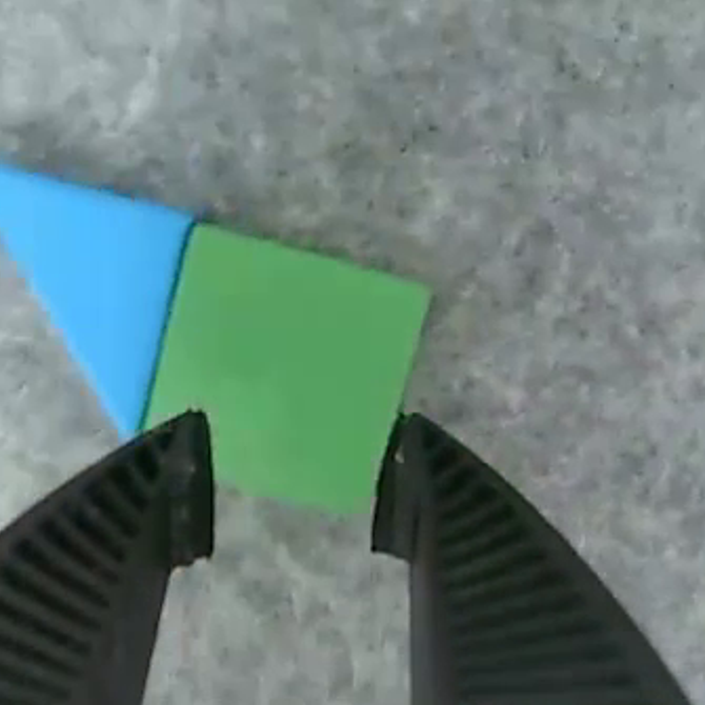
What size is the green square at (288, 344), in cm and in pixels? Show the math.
Actual size ≈ 3.6 cm
Endpoints: (248, 491), (313, 254)
Apparent size = √((313 − 248)² + (491 − 254)²) = 246 px
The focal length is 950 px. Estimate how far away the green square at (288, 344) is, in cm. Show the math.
Depth = focal length × actual size ÷ apparent size = 950 × 3.6 ÷ 246 = 13.9 cm
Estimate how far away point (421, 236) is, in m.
0.144
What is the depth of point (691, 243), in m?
0.144
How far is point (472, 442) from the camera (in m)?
0.148
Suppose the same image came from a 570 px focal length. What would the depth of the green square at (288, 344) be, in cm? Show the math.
Depth = focal length × actual size ÷ apparent size = 570 × 3.6 ÷ 246 = 8.3 cm
